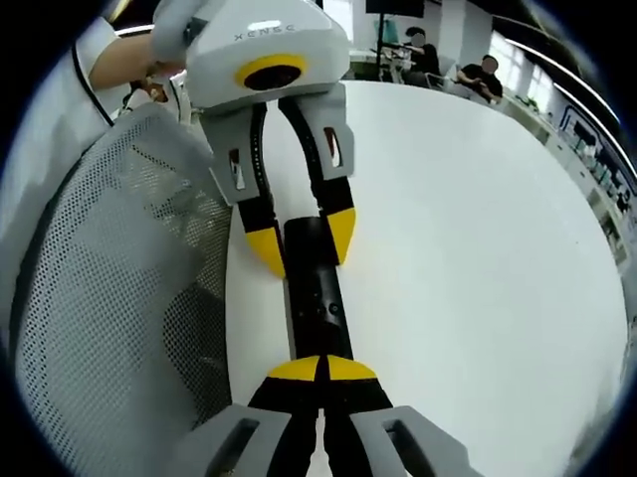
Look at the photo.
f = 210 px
The camera's distance to the spot at <378, 241> comes out to 19.5 cm.
From the viewpoint of this photo, the spot at <496, 261> is 17.5 cm away.
Between the spot at <287, 137> and the spot at <441, 228>, the one more in the foreground is the spot at <441, 228>.
Of the spot at <453, 407> and the spot at <467, 353>, the more distant from the viewpoint is the spot at <467, 353>.
From the spot at <467, 353> to the spot at <378, 241> it is 13.7 cm.
